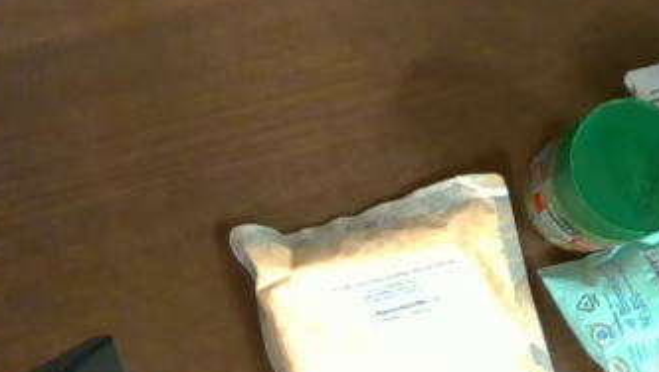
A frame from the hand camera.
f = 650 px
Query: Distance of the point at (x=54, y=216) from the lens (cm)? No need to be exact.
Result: Its depth is about 37 centimetres.
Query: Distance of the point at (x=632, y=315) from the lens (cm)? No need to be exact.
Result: Its depth is about 31 centimetres.
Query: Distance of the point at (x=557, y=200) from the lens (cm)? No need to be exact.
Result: Its depth is about 30 centimetres.
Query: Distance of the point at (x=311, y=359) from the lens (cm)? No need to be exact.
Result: Its depth is about 33 centimetres.
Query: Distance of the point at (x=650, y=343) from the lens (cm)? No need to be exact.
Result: Its depth is about 31 centimetres.
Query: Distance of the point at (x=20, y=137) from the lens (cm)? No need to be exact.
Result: Its depth is about 38 centimetres.
